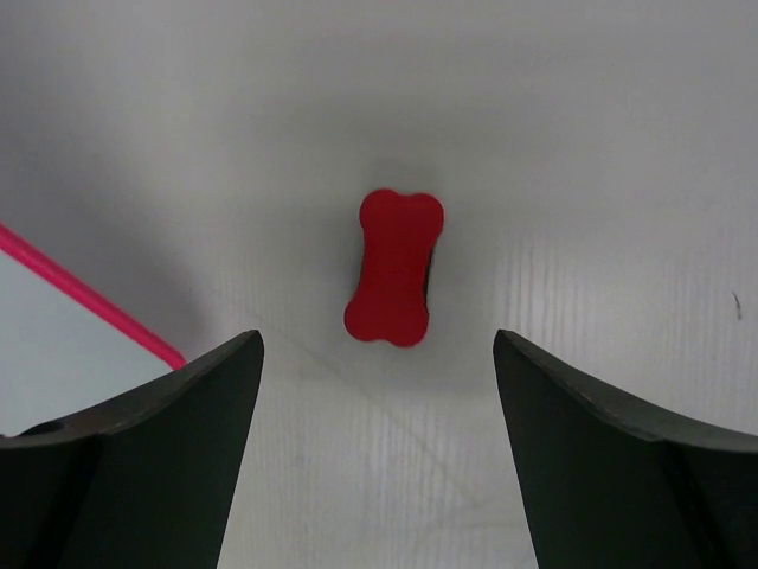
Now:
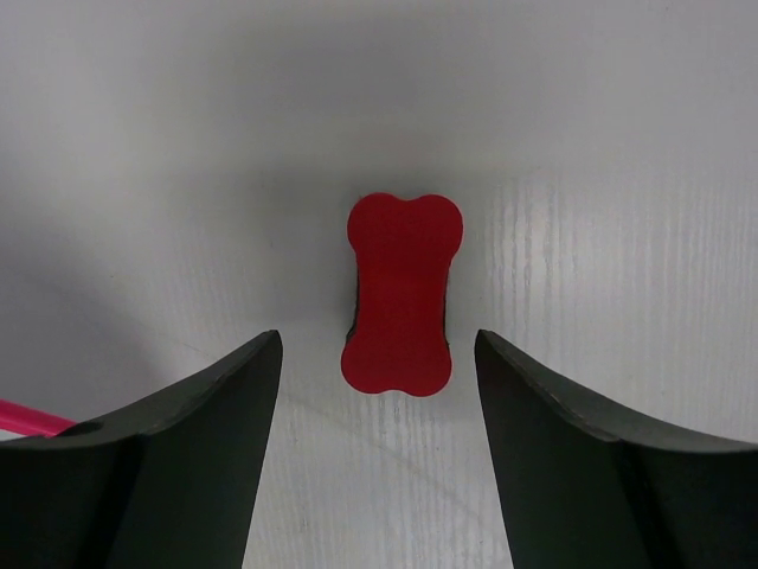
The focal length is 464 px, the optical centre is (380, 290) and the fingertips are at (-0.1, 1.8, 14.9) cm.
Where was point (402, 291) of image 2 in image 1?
[396, 261]
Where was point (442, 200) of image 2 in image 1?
[430, 198]
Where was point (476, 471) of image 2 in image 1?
[444, 424]
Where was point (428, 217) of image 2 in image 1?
[419, 209]
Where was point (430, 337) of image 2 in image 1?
[414, 299]
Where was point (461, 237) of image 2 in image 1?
[442, 226]
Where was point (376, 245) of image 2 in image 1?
[378, 227]
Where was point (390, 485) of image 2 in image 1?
[372, 429]
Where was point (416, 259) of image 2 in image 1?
[407, 238]
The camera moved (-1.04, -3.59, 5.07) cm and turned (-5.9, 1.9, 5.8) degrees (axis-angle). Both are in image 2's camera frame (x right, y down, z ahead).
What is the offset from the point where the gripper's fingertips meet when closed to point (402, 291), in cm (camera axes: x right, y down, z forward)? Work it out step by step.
In image 1: (396, 261)
Lens distortion: small
Corrected for the turn = (396, 261) rotated by (5.9, -1.9, -5.8) degrees = (375, 212)
Disparity in y = 212 - 291 = -79 px
Pixels from centre = 212 - 290 = -78 px
Depth = (focal length * move down - pixels from centre * move ahead) / disparity = (464 * (-3.59) - (-78) * 5.07) / (-79) = (-1665.76 - (-395.46)) / (-79) = -1270.3 / (-79) = 16.1 cm
Right of the camera = (x - centre x) * depth / focal length = (402 - 380) * 16.1 / 464 = 0.8 cm
Down from the camera = (y - centre y) * depth / focal length = (291 - 290) * 16.1 / 464 = 0.0 cm
Offset = (right, down, depth) - fingertips = (0.8, 0.0, 16.1) - (-0.1, 1.8, 14.9) = (0.9, -1.8, 1.2) cm
If I closed now, would that point be between the fingertips? no
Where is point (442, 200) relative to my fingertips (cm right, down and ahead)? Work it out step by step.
In image 1: (430, 198)
Lens distortion: small
Corrected for the turn = (430, 198) rotated by (5.9, -1.9, -5.8) degrees = (403, 144)
Disparity in y = 144 - 200 = -56 px
Pixels from centre = 144 - 290 = -146 px
Depth = (focal length * move down - pixels from centre * move ahead) / disparity = (464 * (-3.59) - (-146) * 5.07) / (-56) = (-1665.76 - (-740.22)) / (-56) = -925.54 / (-56) = 16.5 cm
Right of the camera = (x - centre x) * depth / focal length = (442 - 380) * 16.5 / 464 = 2.2 cm
Down from the camera = (y - centre y) * depth / focal length = (200 - 290) * 16.5 / 464 = -3.2 cm
Offset = (right, down, depth) - fingertips = (2.2, -3.2, 16.5) - (-0.1, 1.8, 14.9) = (2.3, -5.0, 1.6) cm
If I closed now, would that point be between the fingertips? no
